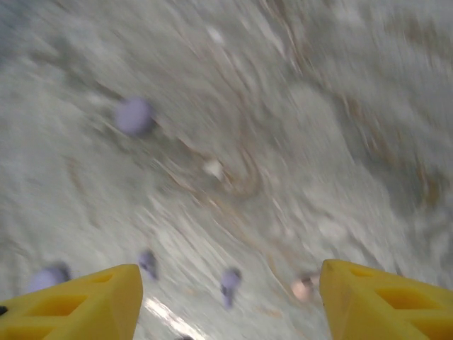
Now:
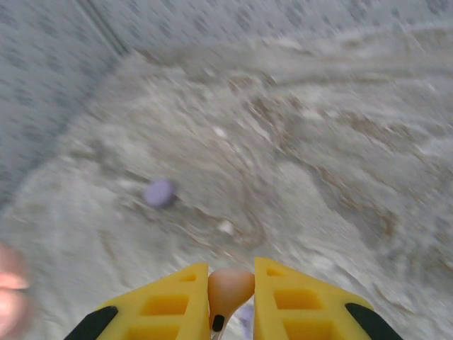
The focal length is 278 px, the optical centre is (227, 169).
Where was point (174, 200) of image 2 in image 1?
[152, 126]
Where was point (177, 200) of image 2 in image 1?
[155, 126]
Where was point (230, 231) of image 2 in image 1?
[218, 175]
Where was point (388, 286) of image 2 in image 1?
[416, 271]
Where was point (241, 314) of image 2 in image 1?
[223, 278]
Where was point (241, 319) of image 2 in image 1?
[221, 284]
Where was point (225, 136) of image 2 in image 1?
[222, 41]
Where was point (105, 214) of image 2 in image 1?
[71, 137]
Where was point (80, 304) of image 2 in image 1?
[46, 239]
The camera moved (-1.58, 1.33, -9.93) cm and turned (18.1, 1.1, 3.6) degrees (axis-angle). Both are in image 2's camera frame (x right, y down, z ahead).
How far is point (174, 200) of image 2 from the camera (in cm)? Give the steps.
Same point in image 1: (152, 126)
Lens distortion: small
With the camera's turn undone = (152, 126) rotated by (-18.1, -1.1, -3.6) degrees = (146, 220)
Parallax in x = 146 − 174 = -28 px
Pixels from centre = 146 − 227 = -81 px
Depth = (focal length × move right − pixels from centre × move ahead) / parallax = (278 × (-1.58) − (-81) × (-9.93)) / (-28) = (-439.24 − 804.33) / (-28) = -1243.57 / (-28) = 44.4 cm
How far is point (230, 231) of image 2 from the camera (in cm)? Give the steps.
Same point in image 1: (218, 175)
Lens distortion: small
With the camera's turn undone = (218, 175) rotated by (-18.1, -1.1, -3.6) degrees = (215, 267)
Parallax in y = 267 − 231 = 36 px
Pixels from centre = 267 − 169 = 98 px
Depth = (focal length × move down − pixels from centre × move ahead) / parallax = (278 × 1.33 − 98 × (-9.93)) / 36 = (369.74 − (-973.14)) / 36 = 1342.88 / 36 = 37.3 cm
